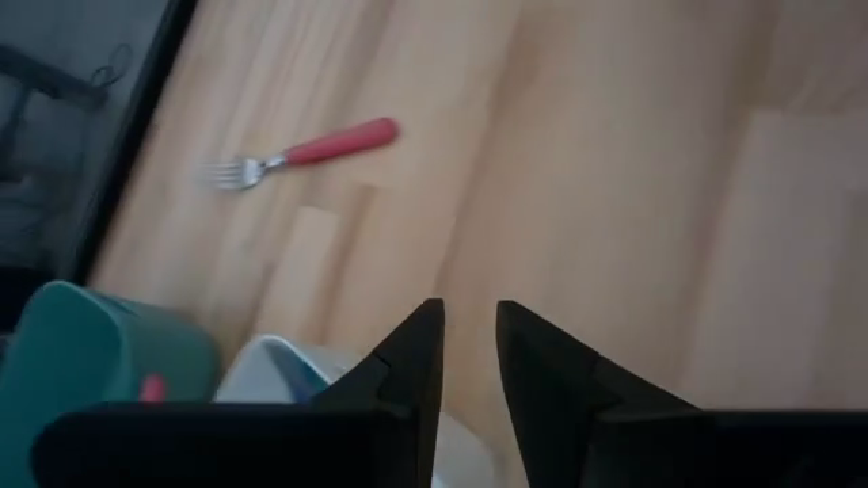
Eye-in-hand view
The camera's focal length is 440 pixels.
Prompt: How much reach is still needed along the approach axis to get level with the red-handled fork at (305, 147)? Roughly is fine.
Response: about 25 cm

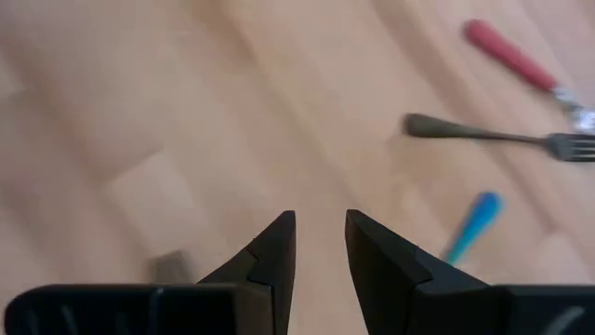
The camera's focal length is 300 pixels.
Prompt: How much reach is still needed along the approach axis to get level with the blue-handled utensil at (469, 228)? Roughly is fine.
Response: about 11 cm

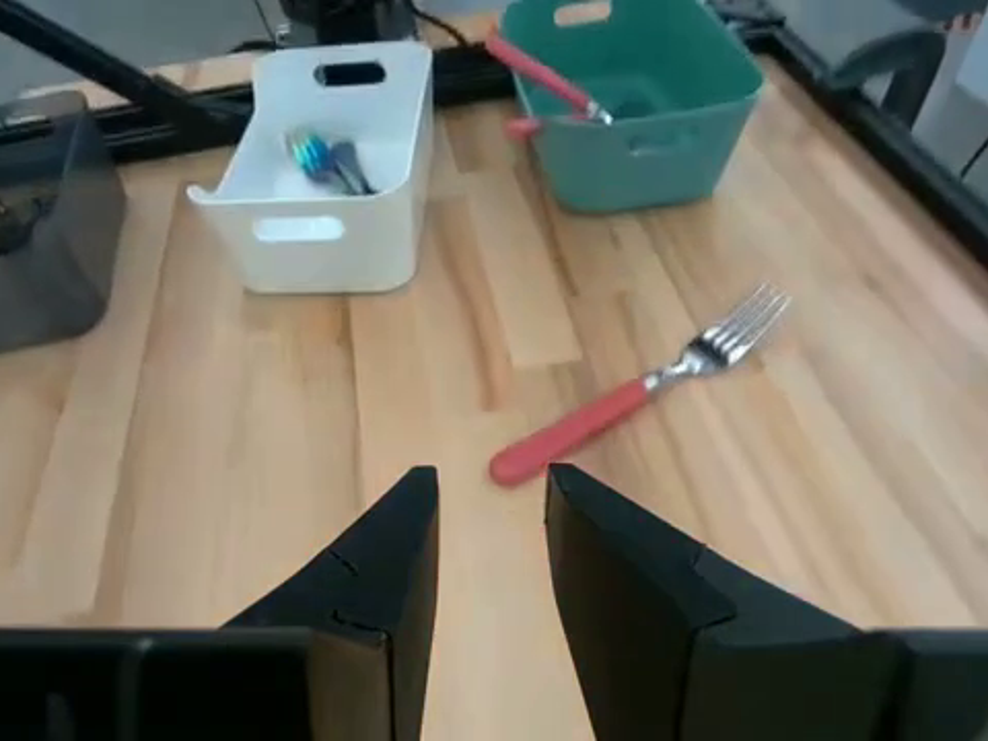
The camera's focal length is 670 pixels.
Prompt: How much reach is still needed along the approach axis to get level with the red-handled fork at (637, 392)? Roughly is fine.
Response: about 24 cm

